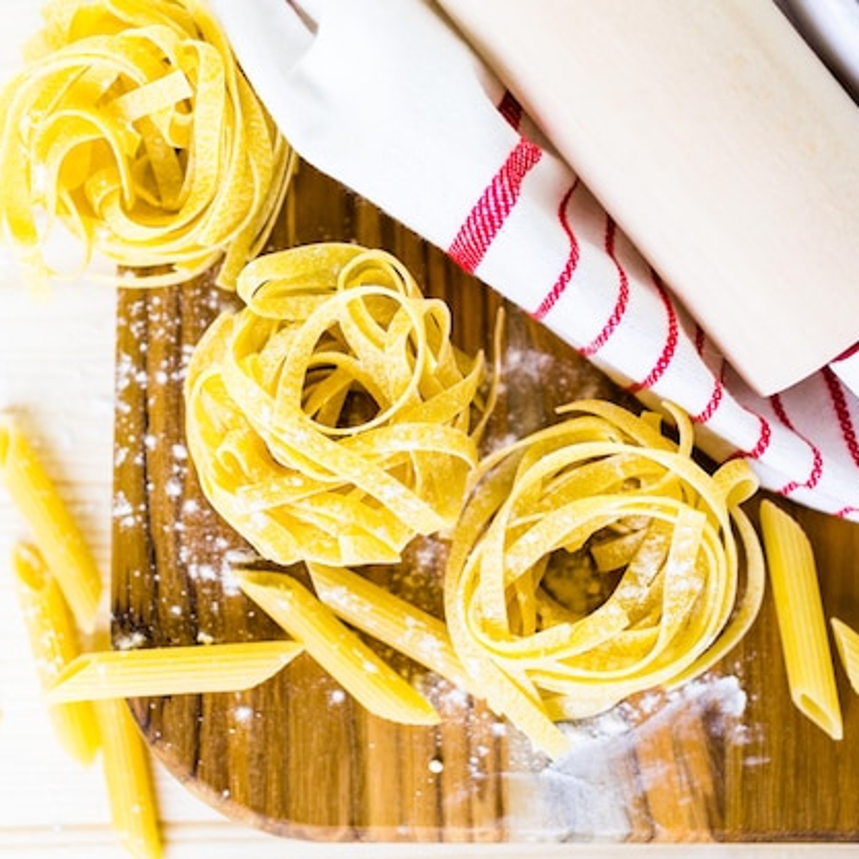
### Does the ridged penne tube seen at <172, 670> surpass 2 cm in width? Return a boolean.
False

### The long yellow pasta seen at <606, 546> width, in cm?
~6.5 cm.

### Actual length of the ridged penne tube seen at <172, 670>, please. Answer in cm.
~5.1 cm.

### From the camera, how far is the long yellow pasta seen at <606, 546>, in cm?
~47.0 cm.

